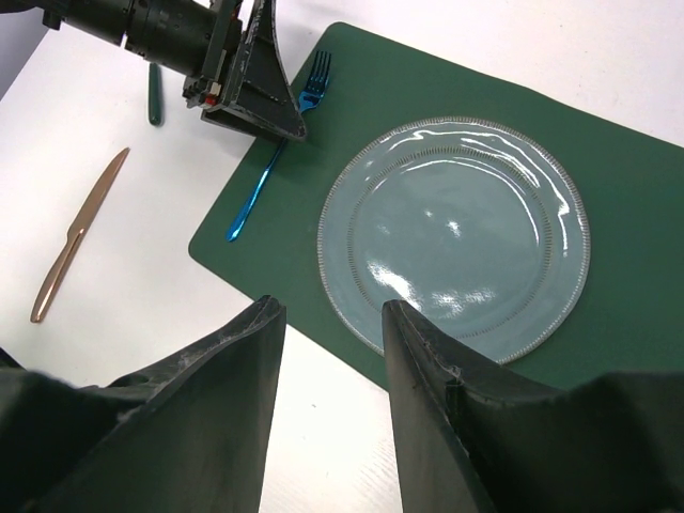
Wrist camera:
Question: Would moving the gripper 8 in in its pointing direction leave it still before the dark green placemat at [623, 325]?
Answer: no

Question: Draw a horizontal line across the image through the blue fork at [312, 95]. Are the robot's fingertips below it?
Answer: yes

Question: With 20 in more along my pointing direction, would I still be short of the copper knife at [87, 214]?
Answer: no

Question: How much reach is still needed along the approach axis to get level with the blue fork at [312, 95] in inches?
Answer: 12.9 in

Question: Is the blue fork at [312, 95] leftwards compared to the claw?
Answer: yes

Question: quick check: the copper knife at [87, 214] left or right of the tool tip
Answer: left

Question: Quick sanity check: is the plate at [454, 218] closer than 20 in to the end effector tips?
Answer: yes

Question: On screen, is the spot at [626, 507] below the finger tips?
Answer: yes

